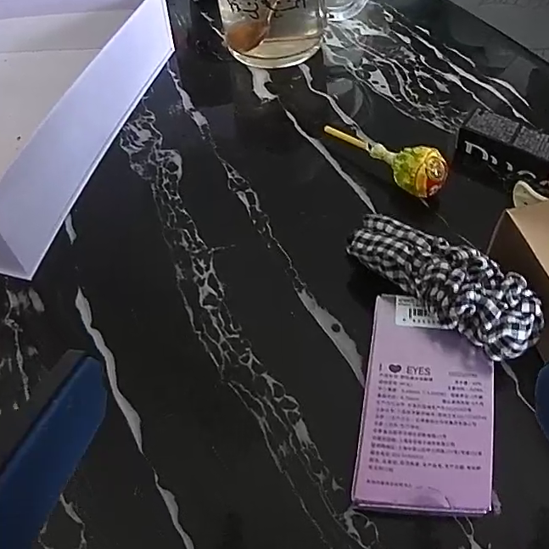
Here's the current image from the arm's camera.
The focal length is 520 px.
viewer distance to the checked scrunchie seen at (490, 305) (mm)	187
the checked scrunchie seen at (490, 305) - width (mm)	29
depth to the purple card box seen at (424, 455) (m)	0.17
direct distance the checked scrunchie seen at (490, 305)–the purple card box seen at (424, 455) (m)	0.06
